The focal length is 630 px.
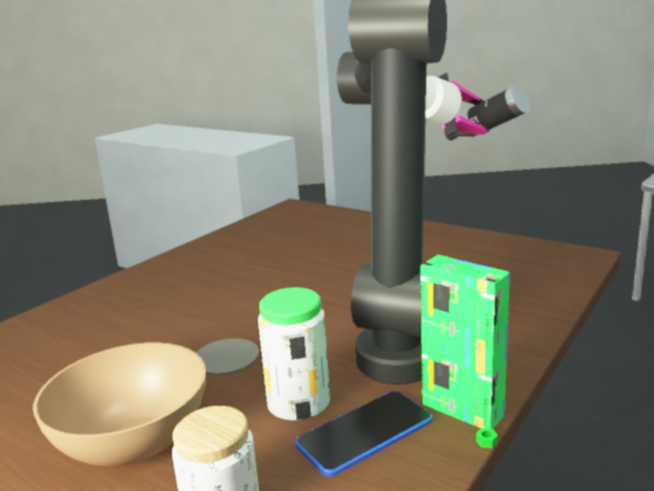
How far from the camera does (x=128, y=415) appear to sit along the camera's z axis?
0.783m

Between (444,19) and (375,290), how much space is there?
33.8 centimetres

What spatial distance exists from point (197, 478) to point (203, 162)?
1.978 m

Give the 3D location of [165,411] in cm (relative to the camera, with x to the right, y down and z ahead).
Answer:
(-19.3, 19.9, 78.2)

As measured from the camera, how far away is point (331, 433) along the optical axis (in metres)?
0.717

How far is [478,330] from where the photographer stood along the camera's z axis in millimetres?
677

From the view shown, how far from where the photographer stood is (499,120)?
3.901ft

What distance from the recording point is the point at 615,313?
2.280 metres

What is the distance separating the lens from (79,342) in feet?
3.192

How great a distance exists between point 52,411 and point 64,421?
0.019 m

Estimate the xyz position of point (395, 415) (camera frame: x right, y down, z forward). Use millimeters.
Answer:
(81, 197, 739)

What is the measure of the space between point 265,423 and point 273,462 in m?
0.069

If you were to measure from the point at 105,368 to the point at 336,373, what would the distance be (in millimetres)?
287

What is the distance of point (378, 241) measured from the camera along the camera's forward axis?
0.780 m

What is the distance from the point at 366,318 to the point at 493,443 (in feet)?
0.705

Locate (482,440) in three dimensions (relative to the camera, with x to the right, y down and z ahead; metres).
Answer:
(0.170, 0.211, 0.685)

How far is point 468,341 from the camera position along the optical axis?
0.690m

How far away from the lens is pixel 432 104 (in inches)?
43.36
